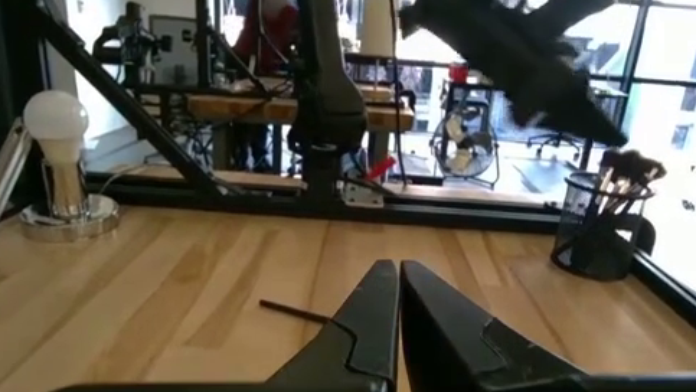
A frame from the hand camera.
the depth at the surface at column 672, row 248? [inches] 106.7 inches
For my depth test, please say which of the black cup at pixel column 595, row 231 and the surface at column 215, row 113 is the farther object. The surface at column 215, row 113
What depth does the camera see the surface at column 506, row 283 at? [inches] 18.7 inches
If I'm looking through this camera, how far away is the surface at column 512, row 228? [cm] 61.2 centimetres
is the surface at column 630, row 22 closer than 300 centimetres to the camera No
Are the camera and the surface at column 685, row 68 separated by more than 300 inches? No
